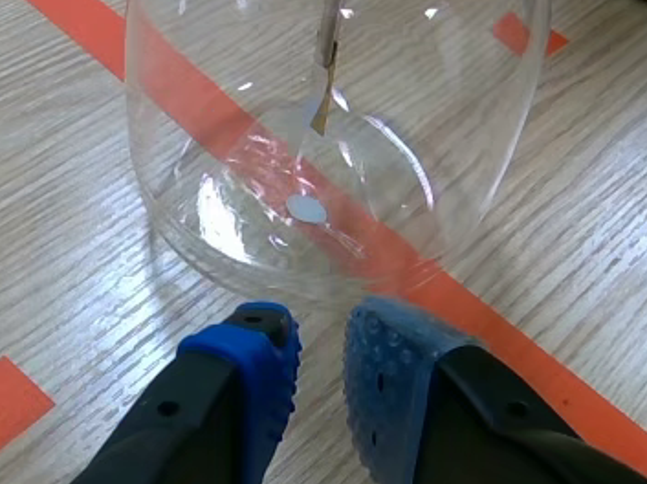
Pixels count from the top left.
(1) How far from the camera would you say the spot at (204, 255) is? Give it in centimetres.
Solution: 19.2
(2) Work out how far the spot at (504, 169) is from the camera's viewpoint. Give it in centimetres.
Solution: 22.2
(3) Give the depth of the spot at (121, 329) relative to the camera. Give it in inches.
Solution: 7.0
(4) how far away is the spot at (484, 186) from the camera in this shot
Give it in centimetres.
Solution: 22.1
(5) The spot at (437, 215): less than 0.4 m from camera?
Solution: Yes.
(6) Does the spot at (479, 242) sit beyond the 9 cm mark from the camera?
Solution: Yes.
